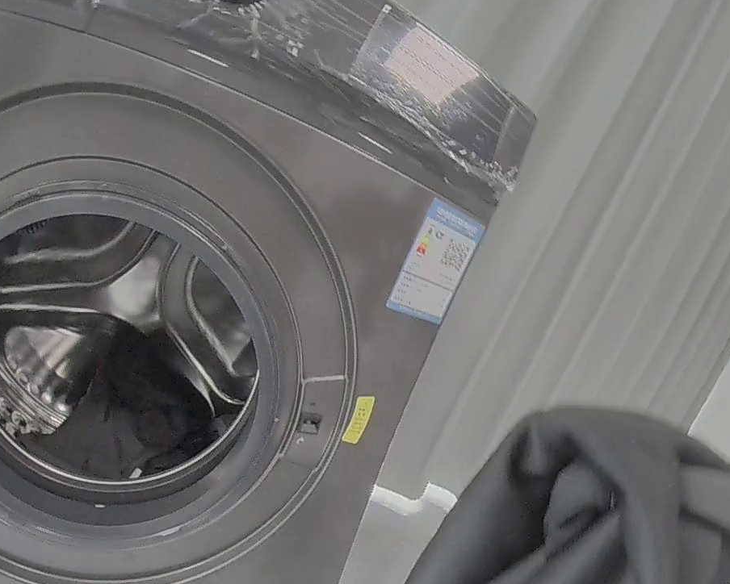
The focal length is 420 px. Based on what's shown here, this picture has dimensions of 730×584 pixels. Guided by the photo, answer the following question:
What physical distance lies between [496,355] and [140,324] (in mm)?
811

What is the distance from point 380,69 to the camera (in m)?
0.332

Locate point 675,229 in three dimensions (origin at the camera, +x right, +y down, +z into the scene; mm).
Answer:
(994, -265, 1161)

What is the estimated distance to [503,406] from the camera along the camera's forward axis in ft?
3.601

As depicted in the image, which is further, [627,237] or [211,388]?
[627,237]

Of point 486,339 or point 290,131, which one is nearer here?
point 290,131

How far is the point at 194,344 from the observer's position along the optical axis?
0.641m

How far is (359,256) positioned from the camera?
381 mm

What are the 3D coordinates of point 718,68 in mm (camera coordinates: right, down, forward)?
(1021, -808, 992)

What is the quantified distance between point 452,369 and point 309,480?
0.663 metres

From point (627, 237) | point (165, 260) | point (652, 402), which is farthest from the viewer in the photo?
point (652, 402)

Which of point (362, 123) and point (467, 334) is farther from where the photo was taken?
point (467, 334)

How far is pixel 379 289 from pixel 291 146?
0.142 meters

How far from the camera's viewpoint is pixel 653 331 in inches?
51.40

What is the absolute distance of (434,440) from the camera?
1.053 meters

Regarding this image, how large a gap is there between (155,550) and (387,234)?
1.289 feet

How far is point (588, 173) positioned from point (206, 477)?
102.8 cm

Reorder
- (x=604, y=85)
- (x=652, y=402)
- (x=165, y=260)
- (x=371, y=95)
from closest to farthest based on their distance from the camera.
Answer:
(x=371, y=95) → (x=165, y=260) → (x=604, y=85) → (x=652, y=402)

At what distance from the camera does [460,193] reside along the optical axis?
392 mm

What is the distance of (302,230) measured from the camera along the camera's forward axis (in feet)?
1.190

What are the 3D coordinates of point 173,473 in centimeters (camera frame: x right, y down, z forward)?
(-22.7, 18.7, 45.2)

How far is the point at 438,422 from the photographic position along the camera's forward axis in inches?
41.23

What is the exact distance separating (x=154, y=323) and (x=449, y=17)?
2.303ft
